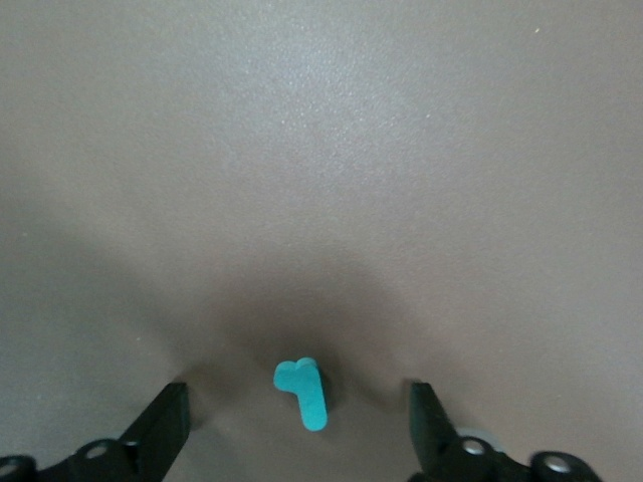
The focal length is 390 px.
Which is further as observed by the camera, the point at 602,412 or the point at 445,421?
the point at 602,412

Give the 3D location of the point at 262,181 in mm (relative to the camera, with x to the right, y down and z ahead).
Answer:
(-22, -23, 140)

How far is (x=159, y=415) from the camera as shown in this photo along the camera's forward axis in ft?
0.414

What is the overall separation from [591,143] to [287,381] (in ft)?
0.469

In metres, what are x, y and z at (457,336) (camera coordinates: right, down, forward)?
(0.051, 0.035, 0.150)

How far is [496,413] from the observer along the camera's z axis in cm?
15.3

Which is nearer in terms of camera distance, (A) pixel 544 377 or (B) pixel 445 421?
(B) pixel 445 421

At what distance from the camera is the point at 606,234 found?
0.149m

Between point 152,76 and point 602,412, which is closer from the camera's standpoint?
point 152,76

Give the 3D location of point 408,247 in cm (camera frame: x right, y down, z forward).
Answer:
(3.1, 0.1, 14.5)

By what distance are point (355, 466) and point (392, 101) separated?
0.460 feet

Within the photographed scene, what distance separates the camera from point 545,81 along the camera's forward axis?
14.2 cm

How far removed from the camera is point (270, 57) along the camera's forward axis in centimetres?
13.6

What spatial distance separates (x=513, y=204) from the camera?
0.477ft

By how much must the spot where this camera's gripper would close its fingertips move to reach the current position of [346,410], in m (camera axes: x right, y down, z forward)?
(0.019, 0.002, -0.014)

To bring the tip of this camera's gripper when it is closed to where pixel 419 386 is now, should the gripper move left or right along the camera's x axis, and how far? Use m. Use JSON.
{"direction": "right", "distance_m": 0.045}

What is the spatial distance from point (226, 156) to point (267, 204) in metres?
0.022

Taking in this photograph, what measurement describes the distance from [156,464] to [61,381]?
5.3 centimetres

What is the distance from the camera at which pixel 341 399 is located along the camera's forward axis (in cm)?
15.0

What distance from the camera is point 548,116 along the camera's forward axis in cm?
14.3

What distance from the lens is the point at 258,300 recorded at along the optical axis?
144 mm

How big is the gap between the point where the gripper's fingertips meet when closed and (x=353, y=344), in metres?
0.036

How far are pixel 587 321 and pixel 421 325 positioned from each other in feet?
0.218

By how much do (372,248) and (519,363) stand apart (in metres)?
0.075

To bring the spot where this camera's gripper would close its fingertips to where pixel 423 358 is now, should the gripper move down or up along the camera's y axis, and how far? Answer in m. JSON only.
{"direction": "up", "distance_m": 0.018}
